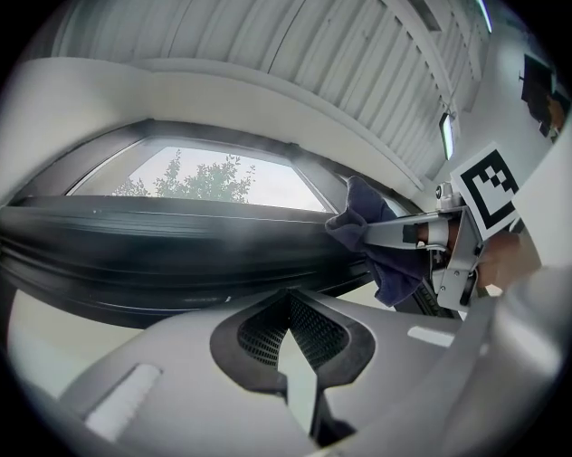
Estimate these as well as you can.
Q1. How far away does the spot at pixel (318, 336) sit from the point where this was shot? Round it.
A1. 7 centimeters

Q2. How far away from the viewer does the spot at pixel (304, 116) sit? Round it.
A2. 74 centimeters

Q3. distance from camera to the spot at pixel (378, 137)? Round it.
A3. 123 centimeters

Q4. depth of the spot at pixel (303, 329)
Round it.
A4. 9 centimeters

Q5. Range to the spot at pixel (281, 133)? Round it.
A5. 79 centimeters

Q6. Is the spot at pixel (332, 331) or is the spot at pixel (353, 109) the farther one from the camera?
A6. The spot at pixel (353, 109)

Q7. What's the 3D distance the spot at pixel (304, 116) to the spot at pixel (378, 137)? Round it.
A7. 113 centimeters

